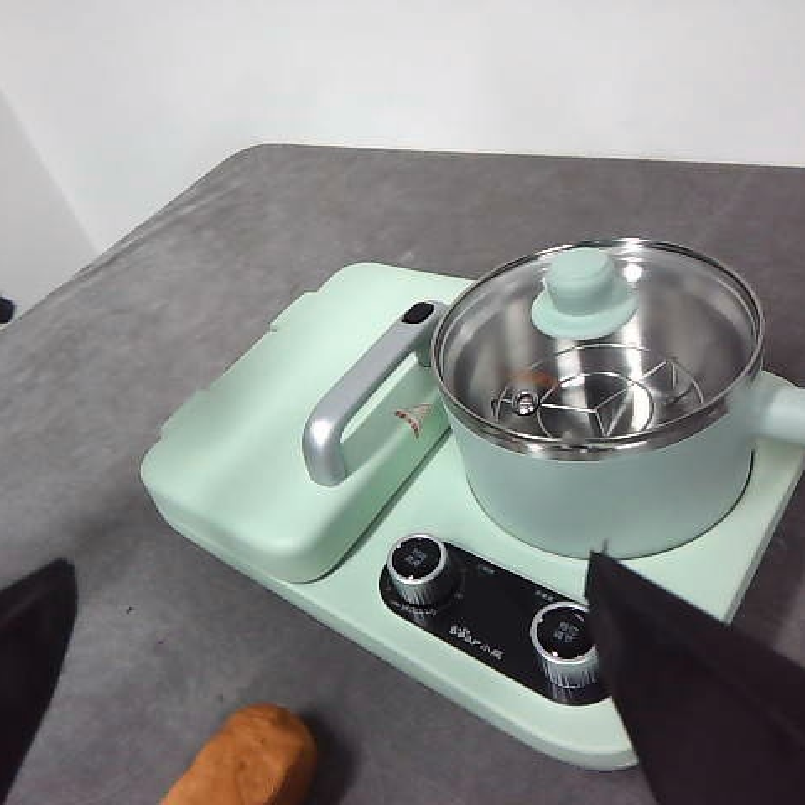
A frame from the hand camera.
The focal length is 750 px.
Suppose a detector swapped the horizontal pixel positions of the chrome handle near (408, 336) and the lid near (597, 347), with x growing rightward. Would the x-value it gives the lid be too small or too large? Too small
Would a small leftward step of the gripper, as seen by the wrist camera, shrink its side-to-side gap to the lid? No
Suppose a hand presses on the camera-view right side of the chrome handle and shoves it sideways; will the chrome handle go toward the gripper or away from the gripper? Toward the gripper
